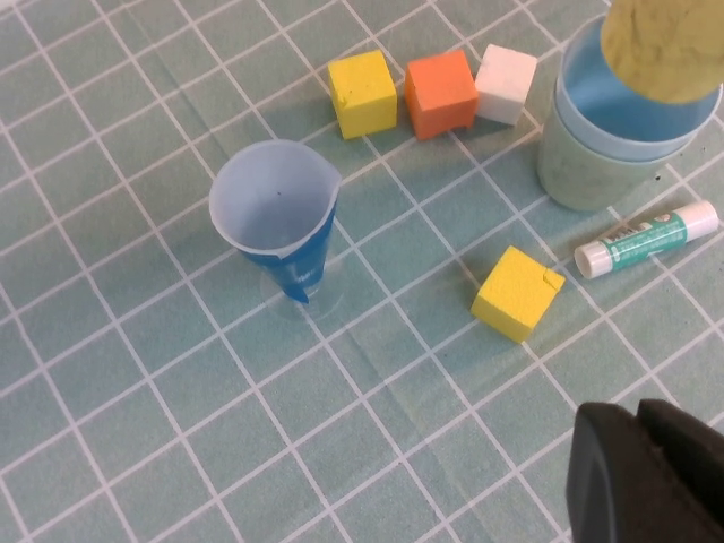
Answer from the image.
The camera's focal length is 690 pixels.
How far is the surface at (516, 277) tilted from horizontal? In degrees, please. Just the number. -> 0
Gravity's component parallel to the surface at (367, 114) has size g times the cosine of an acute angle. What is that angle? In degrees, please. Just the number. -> 2
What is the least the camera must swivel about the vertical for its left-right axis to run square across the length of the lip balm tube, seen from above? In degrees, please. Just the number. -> 73
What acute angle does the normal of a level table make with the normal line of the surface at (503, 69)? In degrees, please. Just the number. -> 1
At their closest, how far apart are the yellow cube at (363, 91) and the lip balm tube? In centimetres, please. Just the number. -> 13.5
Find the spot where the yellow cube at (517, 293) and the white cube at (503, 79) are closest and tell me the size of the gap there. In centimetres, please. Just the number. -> 9.8
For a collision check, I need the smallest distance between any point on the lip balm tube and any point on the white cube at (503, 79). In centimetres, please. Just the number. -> 9.2
